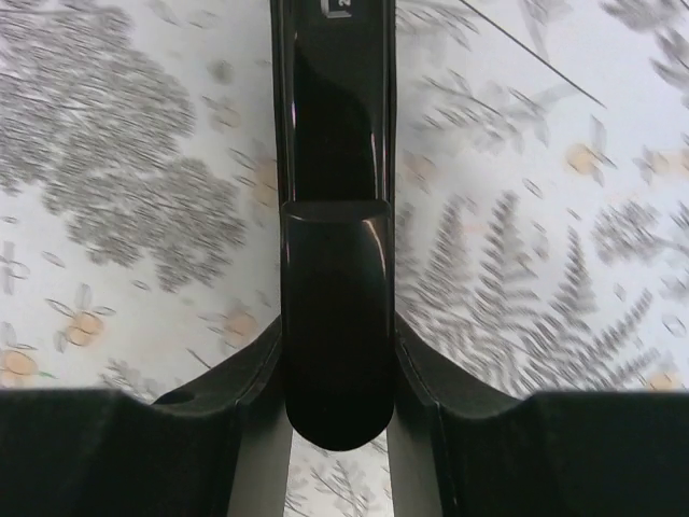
How far away from the viewer does the stapler at (338, 372) sit (centimetres)? Return JSON. -> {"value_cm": 10.2}
